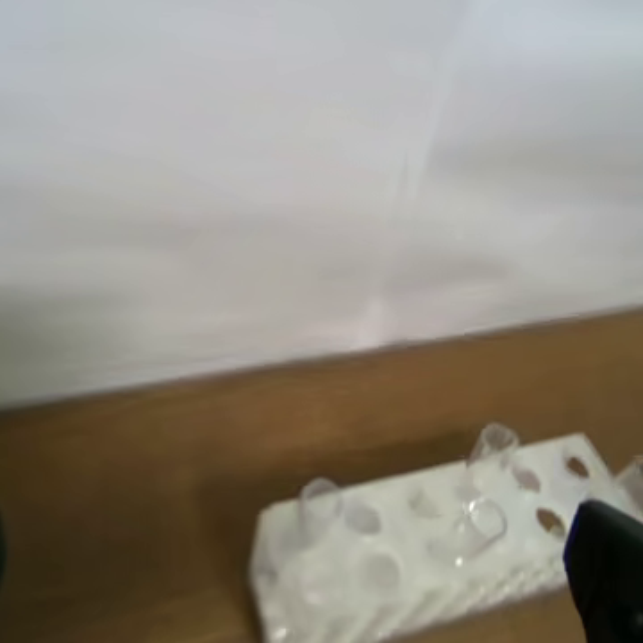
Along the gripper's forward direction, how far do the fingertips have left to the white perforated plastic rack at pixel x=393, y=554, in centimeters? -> 11.0 centimeters
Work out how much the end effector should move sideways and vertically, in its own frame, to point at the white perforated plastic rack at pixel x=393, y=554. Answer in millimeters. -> Right by 45 millimeters, down by 126 millimeters
